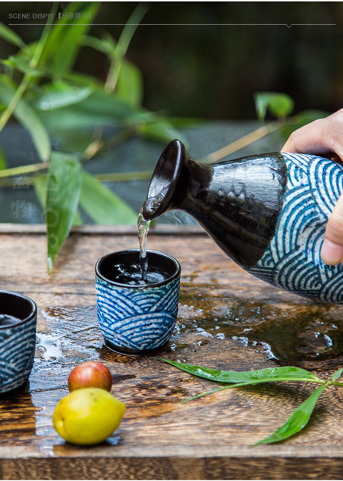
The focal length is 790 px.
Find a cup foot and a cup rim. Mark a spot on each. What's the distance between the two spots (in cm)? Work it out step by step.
Cup foot: at (131, 351), depth ≈ 47.4 cm
Cup rim: at (138, 287), depth ≈ 45.0 cm
Difference across the image ≈ 4.0 cm
Depth difference = 47.4 - 45.0 = 2.4 cm
Distance = √(difference across the image² + depth difference²) = √(4.0² + 2.4²) = 4.7 cm
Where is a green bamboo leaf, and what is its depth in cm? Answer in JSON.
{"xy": [247, 375], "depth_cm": 44.7}
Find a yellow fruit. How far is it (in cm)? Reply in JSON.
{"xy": [87, 415], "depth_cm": 39.2}
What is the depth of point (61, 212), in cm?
60.7
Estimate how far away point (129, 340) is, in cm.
46.6
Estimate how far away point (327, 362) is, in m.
0.47
